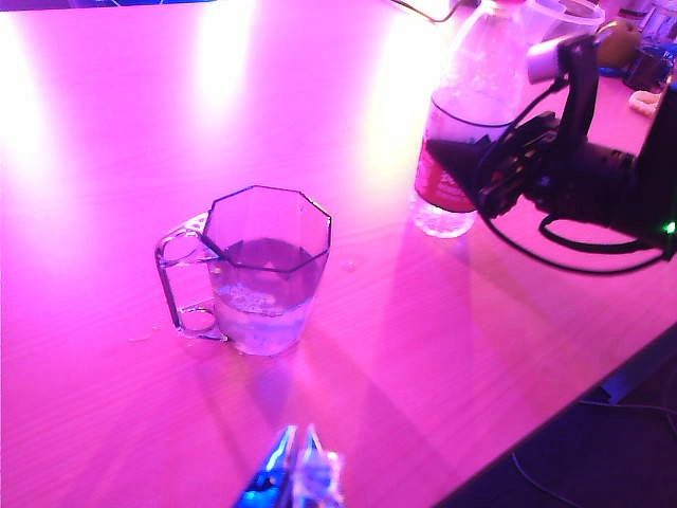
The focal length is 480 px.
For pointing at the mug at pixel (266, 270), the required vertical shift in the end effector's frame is down.
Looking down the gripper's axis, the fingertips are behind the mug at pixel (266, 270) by 6.8 inches.
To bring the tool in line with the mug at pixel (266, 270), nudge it left.
